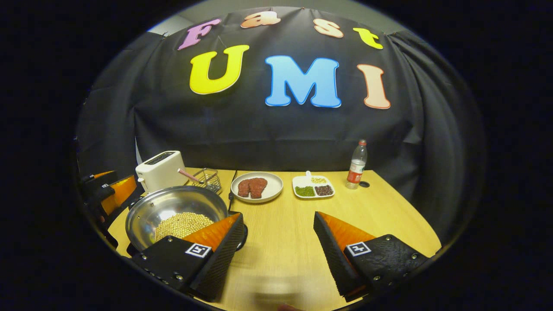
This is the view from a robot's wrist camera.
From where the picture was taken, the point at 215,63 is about 47cm away.
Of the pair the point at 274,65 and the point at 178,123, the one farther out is the point at 178,123.
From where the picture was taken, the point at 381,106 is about 50cm away.
